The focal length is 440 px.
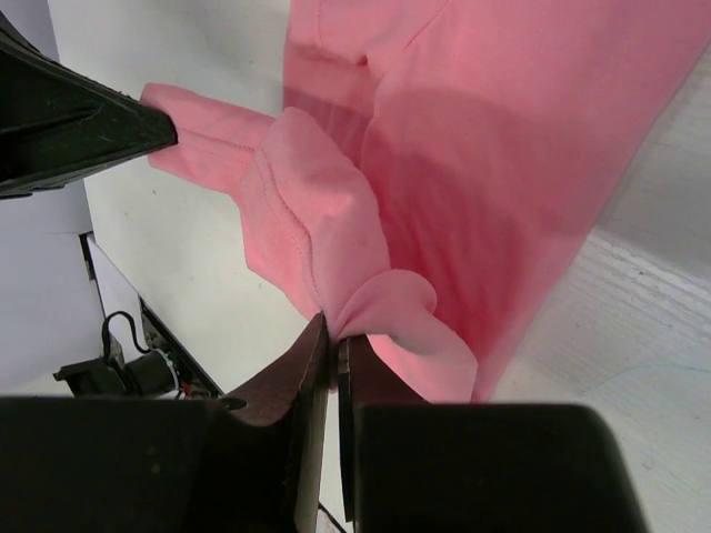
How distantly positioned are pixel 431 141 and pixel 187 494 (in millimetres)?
208

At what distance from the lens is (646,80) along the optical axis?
0.15m

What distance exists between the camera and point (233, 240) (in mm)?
395

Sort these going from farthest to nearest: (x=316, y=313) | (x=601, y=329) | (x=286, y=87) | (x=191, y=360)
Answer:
(x=191, y=360), (x=286, y=87), (x=601, y=329), (x=316, y=313)

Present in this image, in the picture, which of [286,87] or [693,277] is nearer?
[693,277]

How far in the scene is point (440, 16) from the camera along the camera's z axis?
19.1cm

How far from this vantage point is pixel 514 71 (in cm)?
17.9

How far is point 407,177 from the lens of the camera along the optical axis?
0.23m

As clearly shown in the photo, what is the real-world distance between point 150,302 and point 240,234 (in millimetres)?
326

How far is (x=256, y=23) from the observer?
0.28m

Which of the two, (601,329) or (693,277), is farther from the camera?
(601,329)

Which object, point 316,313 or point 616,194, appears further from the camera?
point 616,194

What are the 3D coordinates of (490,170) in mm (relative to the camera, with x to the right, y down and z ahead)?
(62, -47, 200)

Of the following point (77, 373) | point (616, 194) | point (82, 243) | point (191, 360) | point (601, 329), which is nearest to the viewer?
point (616, 194)

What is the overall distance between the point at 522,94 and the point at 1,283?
826mm

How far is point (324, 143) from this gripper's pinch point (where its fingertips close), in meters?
0.07

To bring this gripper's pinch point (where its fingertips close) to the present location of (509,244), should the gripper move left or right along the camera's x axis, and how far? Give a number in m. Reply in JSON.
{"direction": "right", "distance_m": 0.079}

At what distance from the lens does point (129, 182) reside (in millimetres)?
534

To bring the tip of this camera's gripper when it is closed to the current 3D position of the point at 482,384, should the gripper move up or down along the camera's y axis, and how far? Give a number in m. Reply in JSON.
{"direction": "down", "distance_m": 0.045}

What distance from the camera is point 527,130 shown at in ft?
0.60

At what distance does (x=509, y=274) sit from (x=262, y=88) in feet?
0.68

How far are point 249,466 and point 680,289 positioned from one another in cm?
18.2

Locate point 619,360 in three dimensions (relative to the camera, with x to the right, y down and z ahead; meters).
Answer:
(0.115, 0.038, 0.189)

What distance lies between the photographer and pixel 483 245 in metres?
0.21

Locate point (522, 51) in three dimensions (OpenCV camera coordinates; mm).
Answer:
(68, -90, 175)

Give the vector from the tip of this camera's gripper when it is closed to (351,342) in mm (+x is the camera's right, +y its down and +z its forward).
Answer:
(5, 2, -33)

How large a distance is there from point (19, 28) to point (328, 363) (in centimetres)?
70.3
